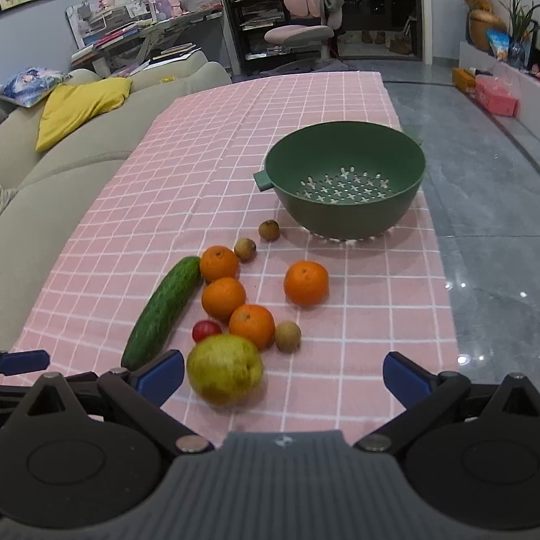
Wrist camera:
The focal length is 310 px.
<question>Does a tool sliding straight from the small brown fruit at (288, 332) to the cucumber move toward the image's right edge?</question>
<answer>no</answer>
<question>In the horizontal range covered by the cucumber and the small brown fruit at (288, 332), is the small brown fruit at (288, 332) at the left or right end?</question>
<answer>right</answer>
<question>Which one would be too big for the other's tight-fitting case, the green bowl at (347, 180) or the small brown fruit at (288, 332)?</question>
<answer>the green bowl</answer>
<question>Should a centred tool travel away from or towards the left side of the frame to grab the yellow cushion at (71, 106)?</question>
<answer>towards</answer>
